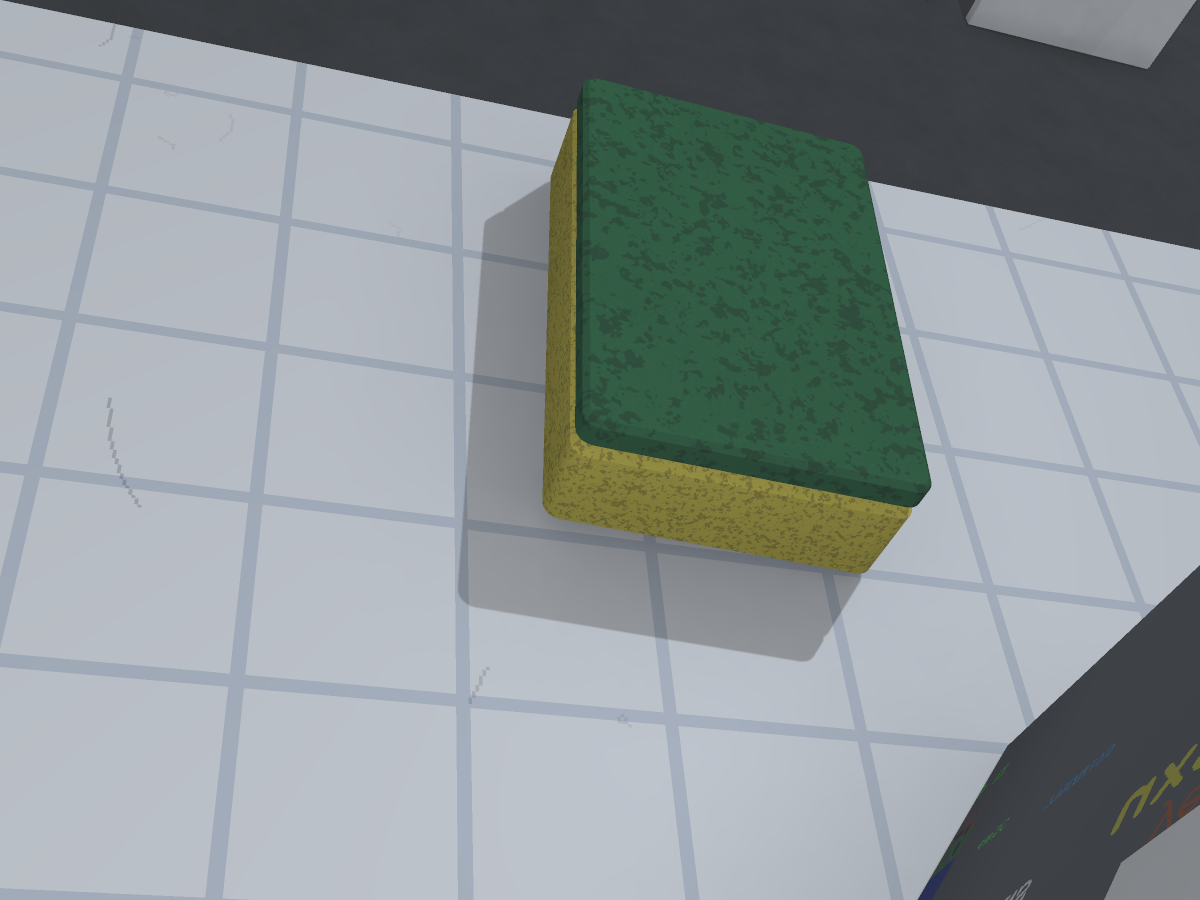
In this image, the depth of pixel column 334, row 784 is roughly 0.192 metres.
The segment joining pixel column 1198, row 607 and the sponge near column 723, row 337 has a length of 0.090 metres.
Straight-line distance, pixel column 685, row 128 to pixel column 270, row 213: 0.081 metres.
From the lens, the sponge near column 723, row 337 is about 0.235 metres away.
